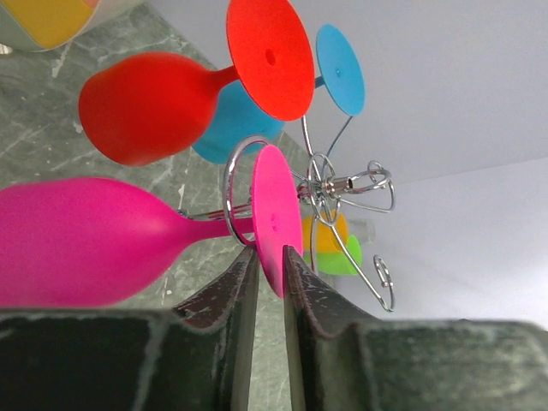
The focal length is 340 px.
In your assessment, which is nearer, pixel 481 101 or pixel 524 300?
pixel 481 101

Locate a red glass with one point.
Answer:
(145, 107)

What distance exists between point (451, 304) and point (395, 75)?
573mm

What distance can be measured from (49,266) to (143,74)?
13.9 centimetres

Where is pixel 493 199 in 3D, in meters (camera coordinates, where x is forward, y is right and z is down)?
(0.862, 0.573, -0.020)

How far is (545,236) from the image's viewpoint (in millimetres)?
772

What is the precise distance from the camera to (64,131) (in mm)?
410

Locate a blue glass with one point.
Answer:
(235, 128)

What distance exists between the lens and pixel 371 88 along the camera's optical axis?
2.257ft

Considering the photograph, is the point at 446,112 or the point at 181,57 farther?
the point at 446,112

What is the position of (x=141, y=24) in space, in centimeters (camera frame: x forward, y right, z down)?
(53.4, -21.2, -29.6)

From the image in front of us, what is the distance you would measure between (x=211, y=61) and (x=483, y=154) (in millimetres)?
702

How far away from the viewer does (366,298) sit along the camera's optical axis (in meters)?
0.961

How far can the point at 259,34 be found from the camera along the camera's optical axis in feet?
0.584

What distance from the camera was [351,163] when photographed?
973 mm

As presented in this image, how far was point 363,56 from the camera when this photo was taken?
61.5 centimetres

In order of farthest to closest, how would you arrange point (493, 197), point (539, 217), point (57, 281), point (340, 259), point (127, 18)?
point (493, 197) > point (539, 217) > point (340, 259) > point (127, 18) > point (57, 281)

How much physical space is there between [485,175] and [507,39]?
0.438 metres

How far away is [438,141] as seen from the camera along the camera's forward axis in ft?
2.691
